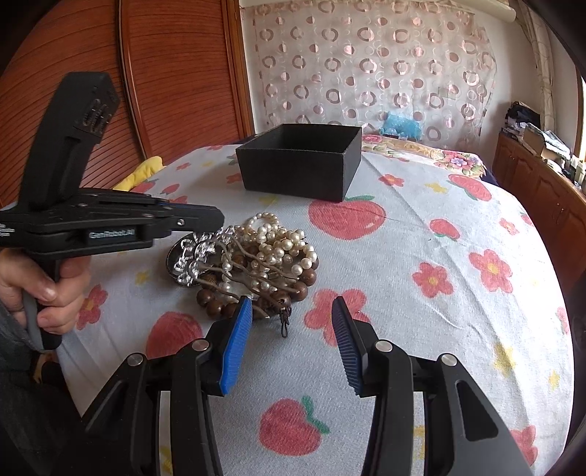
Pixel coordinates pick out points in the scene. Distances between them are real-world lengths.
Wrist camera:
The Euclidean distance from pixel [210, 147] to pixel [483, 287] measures 0.556 m.
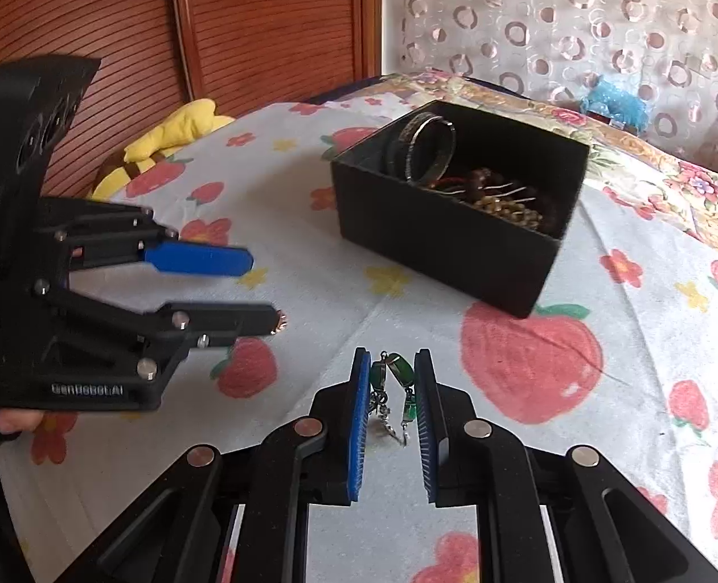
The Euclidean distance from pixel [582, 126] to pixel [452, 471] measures 1.328 m.
